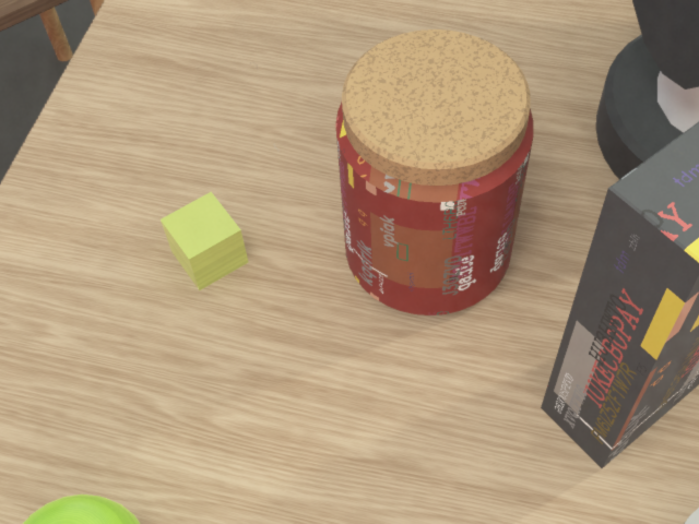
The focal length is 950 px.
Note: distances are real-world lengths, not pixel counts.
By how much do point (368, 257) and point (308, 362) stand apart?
64 millimetres

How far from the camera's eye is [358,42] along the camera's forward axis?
1.989ft

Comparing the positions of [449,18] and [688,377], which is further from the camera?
[449,18]

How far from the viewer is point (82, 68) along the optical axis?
0.603m

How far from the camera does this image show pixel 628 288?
340 millimetres

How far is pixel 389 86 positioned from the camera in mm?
417

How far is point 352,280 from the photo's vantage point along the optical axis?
0.508 m

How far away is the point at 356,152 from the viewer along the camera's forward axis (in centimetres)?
41.7

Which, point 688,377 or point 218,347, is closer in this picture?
point 688,377

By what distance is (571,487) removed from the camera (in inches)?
17.37

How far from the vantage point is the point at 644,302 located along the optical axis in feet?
1.104

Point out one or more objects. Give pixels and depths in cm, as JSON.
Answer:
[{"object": "cube", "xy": [205, 240], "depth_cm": 48.9}, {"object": "jar", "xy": [433, 168], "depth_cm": 39.3}, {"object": "box", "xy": [685, 262], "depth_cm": 30.4}]

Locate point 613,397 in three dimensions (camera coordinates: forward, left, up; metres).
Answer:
(0.396, -0.110, -0.057)

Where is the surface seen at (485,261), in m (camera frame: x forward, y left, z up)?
(0.459, -0.066, 0.000)

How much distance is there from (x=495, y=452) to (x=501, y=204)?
0.120m

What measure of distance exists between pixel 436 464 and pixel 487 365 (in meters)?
0.059

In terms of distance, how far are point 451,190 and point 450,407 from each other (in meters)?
0.119
